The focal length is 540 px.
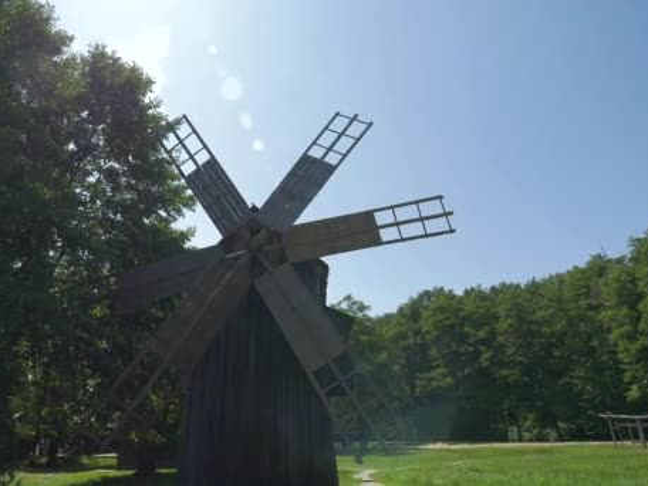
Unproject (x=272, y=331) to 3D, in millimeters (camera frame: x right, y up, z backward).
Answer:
(-1245, -2115, -12888)

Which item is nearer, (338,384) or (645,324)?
(338,384)

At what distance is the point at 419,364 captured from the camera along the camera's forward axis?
72563mm

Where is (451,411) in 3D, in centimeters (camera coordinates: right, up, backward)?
(1432, -1908, -6246)

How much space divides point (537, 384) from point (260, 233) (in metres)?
51.1

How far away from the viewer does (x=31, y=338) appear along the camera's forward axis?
1290cm

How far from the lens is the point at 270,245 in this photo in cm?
1339

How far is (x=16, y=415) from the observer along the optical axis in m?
13.7

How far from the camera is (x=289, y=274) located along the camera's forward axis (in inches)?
496

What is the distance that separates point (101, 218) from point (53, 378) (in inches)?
193

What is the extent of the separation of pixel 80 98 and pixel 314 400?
12.3m

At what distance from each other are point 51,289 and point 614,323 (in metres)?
48.4

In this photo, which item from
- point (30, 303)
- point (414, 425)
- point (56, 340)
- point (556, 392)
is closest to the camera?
point (30, 303)

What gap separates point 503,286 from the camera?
80.4 meters

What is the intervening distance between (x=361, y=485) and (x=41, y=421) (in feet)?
36.9

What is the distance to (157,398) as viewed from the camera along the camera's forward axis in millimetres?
17841

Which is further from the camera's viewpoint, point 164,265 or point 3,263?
point 164,265

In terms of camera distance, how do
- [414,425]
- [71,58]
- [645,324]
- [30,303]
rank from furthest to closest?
[414,425]
[645,324]
[71,58]
[30,303]

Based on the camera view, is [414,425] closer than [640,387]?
No

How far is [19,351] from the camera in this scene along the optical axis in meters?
13.2

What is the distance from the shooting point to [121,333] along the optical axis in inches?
623

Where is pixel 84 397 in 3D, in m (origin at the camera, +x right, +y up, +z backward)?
(-7.13, -4.59, -15.80)

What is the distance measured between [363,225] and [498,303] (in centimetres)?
5588
